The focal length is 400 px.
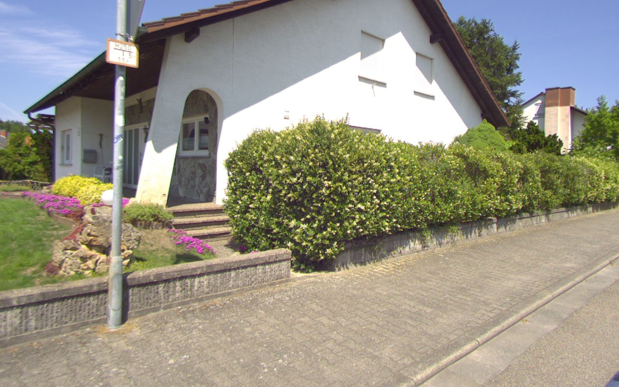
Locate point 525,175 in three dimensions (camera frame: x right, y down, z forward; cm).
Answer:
(570, -45, 1040)

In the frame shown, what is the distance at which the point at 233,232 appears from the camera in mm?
6735

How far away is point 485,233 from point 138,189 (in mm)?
7265

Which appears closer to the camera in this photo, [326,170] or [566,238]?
[326,170]

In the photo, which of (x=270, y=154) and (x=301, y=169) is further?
(x=270, y=154)

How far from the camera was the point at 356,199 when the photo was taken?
18.1 feet

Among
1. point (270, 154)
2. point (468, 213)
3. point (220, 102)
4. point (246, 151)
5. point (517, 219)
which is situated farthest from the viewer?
point (517, 219)

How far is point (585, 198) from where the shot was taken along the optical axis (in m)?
13.3

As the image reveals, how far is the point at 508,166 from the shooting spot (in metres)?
9.27

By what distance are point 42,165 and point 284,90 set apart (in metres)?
16.8

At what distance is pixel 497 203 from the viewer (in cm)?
856

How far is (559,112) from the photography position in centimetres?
3592

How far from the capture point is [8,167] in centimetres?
1952

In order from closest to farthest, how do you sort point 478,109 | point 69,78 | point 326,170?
1. point 326,170
2. point 69,78
3. point 478,109

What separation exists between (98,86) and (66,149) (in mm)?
6332

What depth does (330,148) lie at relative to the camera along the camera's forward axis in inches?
211

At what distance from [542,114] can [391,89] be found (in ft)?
105

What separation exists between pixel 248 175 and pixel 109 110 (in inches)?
420

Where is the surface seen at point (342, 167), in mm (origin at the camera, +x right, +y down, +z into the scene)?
(440, -340, 5280)

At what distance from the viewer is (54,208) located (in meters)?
7.22

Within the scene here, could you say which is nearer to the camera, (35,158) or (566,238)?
(566,238)

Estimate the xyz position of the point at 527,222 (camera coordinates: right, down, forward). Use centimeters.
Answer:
(566, 73, 1025)

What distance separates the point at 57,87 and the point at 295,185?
9903 mm
